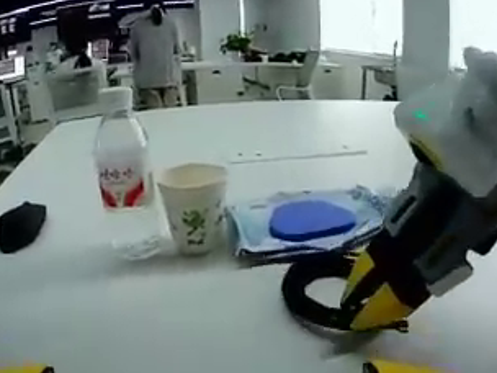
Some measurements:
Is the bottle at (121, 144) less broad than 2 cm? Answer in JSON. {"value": false}
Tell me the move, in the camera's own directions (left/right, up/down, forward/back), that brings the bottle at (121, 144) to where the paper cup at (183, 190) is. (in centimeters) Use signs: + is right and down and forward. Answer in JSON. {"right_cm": 5.6, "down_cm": 4.1, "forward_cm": 1.7}
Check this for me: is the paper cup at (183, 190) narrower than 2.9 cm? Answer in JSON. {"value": false}
